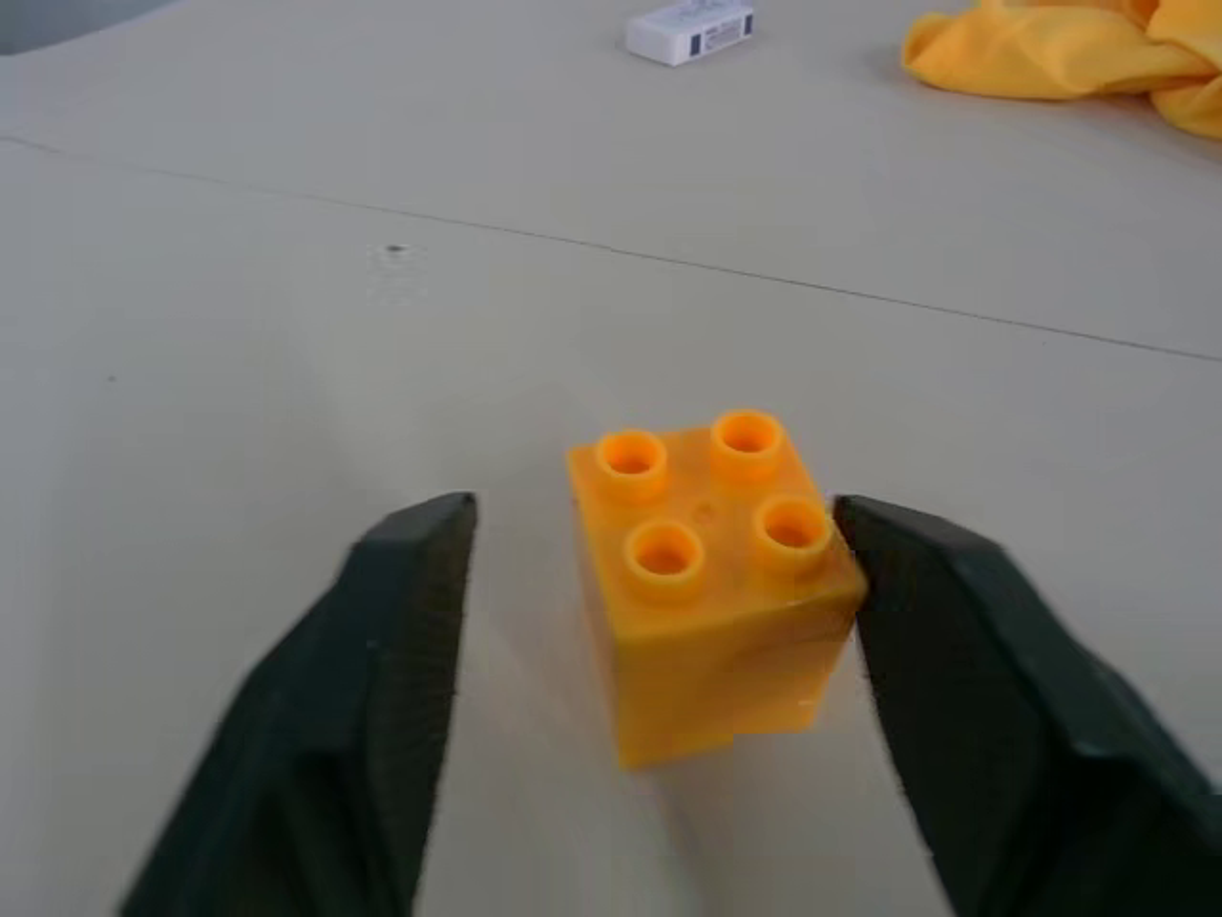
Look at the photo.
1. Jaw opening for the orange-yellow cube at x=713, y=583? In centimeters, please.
3.3 centimeters
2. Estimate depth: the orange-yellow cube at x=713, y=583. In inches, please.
3.6 inches
